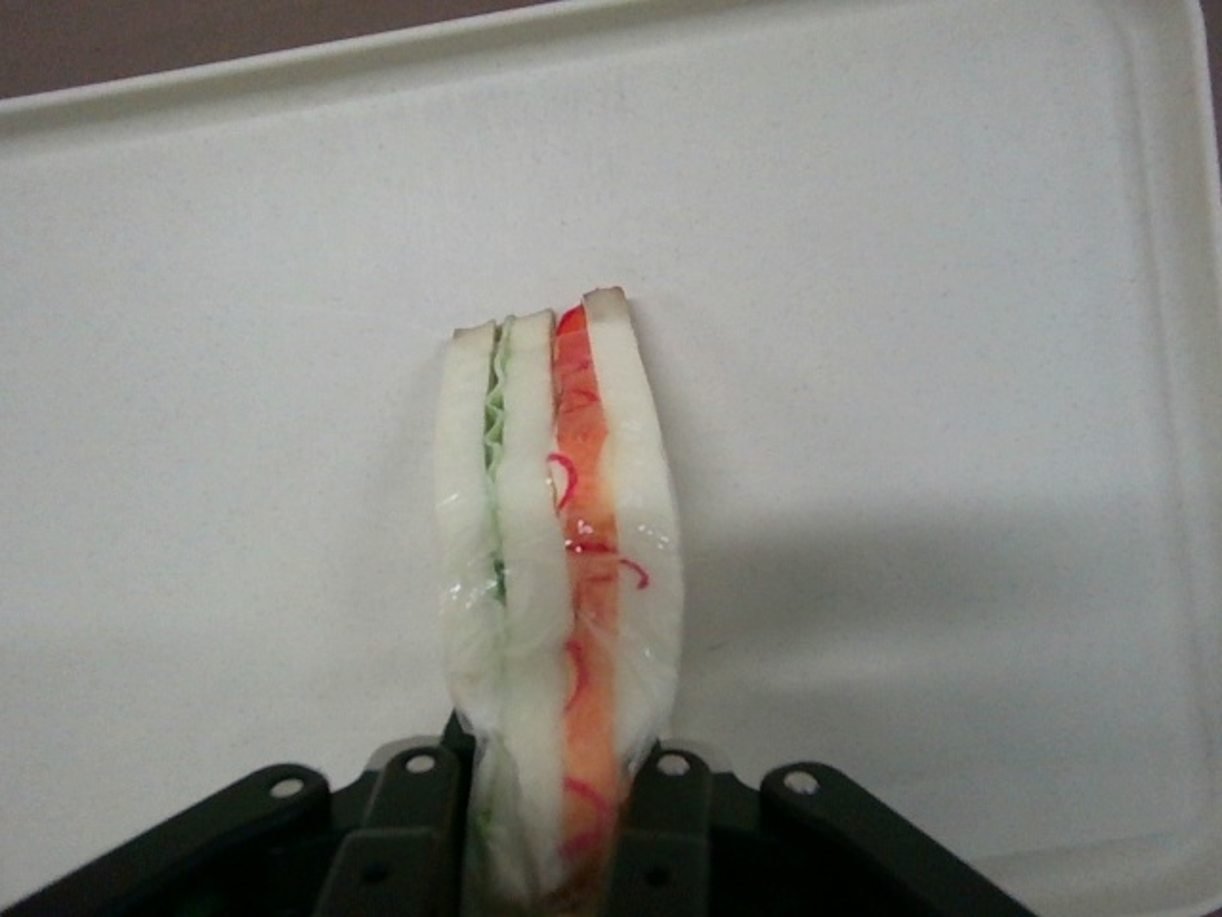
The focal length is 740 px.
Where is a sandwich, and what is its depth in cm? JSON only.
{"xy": [554, 554], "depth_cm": 13.5}
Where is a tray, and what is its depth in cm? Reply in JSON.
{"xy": [915, 383], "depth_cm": 20.2}
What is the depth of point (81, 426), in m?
0.207
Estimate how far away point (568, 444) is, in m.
0.152
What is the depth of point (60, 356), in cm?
20.5
